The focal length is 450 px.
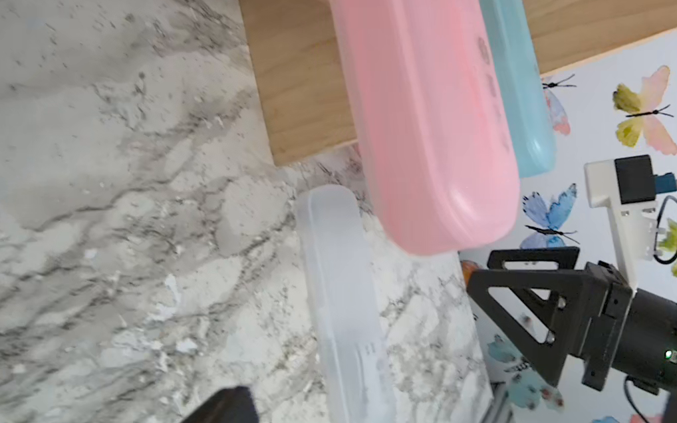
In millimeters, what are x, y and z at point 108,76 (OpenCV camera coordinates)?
(-132, -79, 309)

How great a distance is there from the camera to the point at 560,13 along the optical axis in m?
0.261

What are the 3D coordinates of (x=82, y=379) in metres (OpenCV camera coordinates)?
(-0.119, 0.075, 0.272)

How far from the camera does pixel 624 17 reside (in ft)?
0.785

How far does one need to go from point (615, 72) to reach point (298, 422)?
57.4 centimetres

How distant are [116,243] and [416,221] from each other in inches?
9.30

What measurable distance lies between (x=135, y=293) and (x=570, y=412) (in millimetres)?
682

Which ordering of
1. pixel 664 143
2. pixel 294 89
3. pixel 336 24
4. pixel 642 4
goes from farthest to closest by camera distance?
pixel 664 143, pixel 294 89, pixel 642 4, pixel 336 24

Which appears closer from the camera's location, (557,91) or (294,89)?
(294,89)

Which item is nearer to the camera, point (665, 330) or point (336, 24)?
point (336, 24)

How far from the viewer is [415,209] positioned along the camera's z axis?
102 millimetres

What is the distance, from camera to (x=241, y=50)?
400 millimetres

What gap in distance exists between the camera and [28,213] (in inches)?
10.47

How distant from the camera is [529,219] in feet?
2.190

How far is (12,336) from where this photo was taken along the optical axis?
25.3cm

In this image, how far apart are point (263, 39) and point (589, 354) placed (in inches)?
13.13

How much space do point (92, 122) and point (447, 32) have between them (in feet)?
0.815

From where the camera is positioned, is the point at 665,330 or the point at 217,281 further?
the point at 217,281

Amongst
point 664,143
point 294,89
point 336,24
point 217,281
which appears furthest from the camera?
point 664,143

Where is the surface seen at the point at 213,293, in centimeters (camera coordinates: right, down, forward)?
(-7.7, 4.9, 33.9)

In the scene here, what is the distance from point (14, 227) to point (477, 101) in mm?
236

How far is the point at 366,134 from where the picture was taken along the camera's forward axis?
10.5 centimetres

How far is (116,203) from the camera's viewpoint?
300mm
